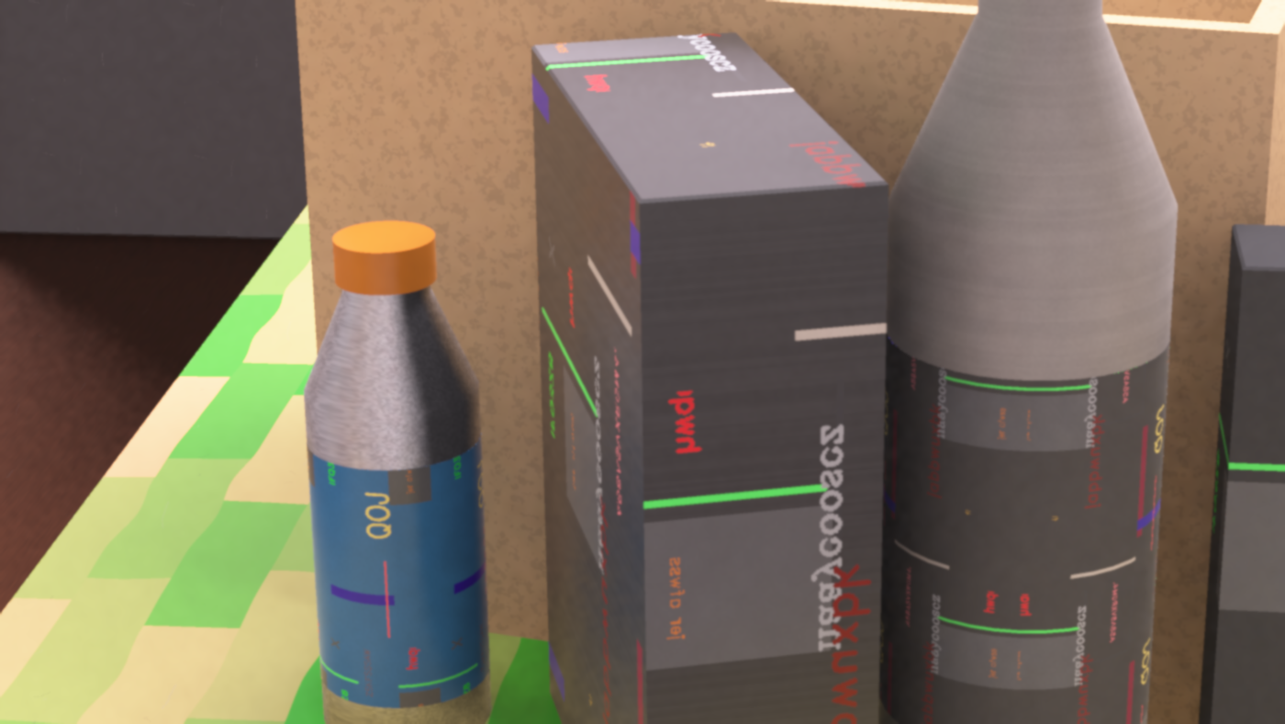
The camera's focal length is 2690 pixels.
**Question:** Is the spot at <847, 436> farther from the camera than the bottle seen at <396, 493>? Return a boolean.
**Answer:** False

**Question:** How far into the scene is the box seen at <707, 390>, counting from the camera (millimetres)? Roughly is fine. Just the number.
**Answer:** 656

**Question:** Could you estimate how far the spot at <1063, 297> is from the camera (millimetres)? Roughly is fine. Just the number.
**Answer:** 681

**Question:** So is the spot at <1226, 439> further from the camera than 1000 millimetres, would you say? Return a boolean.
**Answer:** False

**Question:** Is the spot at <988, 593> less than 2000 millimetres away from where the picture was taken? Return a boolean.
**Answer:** True

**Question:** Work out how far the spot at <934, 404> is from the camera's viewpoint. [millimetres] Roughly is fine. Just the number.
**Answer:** 704

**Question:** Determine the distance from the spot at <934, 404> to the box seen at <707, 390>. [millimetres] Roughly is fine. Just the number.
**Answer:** 78

